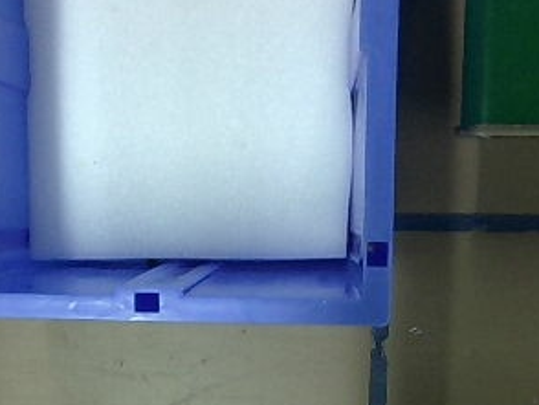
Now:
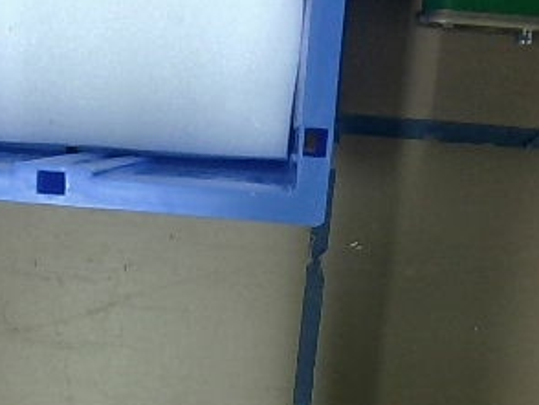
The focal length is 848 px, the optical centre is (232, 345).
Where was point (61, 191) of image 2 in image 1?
[156, 309]
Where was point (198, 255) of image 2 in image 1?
[269, 347]
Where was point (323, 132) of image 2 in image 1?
[384, 245]
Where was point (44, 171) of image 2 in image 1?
[140, 293]
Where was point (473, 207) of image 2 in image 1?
[522, 289]
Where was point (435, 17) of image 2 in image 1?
[473, 131]
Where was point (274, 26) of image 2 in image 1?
[328, 143]
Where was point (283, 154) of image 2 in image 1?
[342, 255]
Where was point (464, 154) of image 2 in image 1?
[510, 242]
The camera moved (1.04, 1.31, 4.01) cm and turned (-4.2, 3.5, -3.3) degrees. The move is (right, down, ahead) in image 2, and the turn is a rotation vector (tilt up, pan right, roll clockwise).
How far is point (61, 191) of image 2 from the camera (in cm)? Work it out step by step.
Match in image 1: (156, 309)
Lens distortion: small
Without the rotation = (156, 309) rotated by (4.2, -3.5, 3.3) degrees = (107, 240)
Shift in y = 240 − 191 = 49 px
Pixels from centre = 240 − 345 = -105 px
Depth = (focal length × move down − pixels from centre × move ahead) ÷ shift = (848 × 1.31 − (-105) × 4.01) ÷ 49 = (1110.88 − (-421.05)) ÷ 49 = 1531.93 ÷ 49 = 31.3 cm
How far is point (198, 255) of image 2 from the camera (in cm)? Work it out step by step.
Match in image 1: (269, 347)
Lens distortion: small
Without the rotation = (269, 347) rotated by (4.2, -3.5, 3.3) degrees = (219, 285)
Shift in y = 285 − 255 = 30 px
Pixels from centre = 285 − 345 = -60 px
Depth = (focal length × move down − pixels from centre × move ahead) ÷ shift = (848 × 1.31 − (-60) × 4.01) ÷ 30 = (1110.88 − (-240.6)) ÷ 30 = 1351.48 ÷ 30 = 45.0 cm
